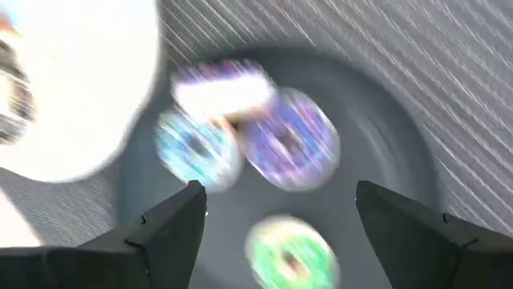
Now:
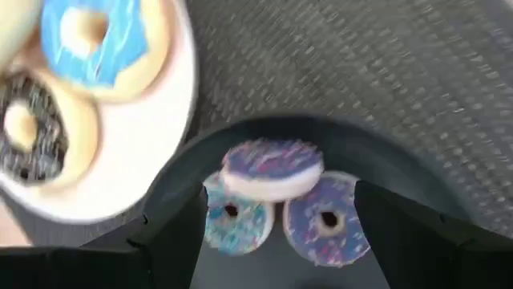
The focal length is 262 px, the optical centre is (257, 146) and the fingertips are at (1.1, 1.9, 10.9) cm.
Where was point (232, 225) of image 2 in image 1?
[200, 159]
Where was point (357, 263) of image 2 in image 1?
[326, 187]
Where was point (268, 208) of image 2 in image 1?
[224, 129]
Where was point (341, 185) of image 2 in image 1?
[296, 104]
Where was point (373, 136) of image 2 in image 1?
[318, 55]
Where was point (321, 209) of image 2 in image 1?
[281, 133]
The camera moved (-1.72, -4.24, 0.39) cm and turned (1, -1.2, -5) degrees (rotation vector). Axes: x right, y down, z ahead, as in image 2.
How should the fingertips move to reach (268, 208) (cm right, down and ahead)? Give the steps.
Match in image 1: (224, 129)
Lens distortion: small
Corrected for the turn = (224, 129) rotated by (-1, 1.2, 5) degrees = (231, 131)
Disparity in y = 131 - 208 = -77 px
Pixels from centre = 131 - 146 = -15 px
Depth = (focal length * move down - pixels from centre * move ahead) / disparity = (262 * (-4.24) - (-15) * 0.39) / (-77) = (-1110.88 - (-5.85)) / (-77) = -1105.03 / (-77) = 14.4 cm
Right of the camera = (x - centre x) * depth / focal length = (268 - 257) * 14.4 / 262 = 0.6 cm
Down from the camera = (y - centre y) * depth / focal length = (208 - 146) * 14.4 / 262 = 3.4 cm
Offset = (right, down, depth) - fingertips = (0.6, 3.4, 14.4) - (1.1, 1.9, 10.9) = (-0.5, 1.5, 3.5) cm
Between the fingers? no
